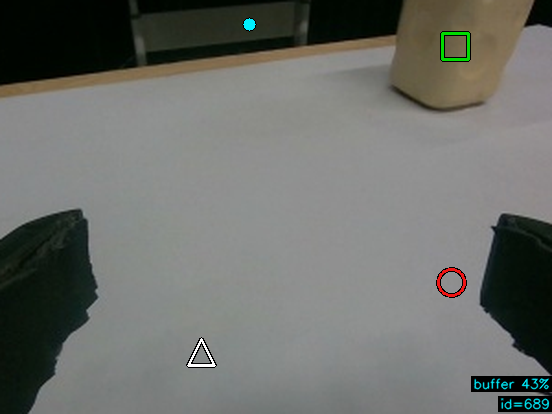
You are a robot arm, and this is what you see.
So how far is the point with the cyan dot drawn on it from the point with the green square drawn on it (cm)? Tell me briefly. 159.3 centimetres or so.
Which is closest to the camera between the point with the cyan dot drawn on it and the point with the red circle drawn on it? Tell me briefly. The point with the red circle drawn on it is the nearer one.
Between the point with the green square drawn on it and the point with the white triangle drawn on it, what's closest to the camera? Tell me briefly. That's the point with the white triangle drawn on it.
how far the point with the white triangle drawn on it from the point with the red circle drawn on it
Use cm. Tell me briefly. They're about 13.5 centimetres apart.
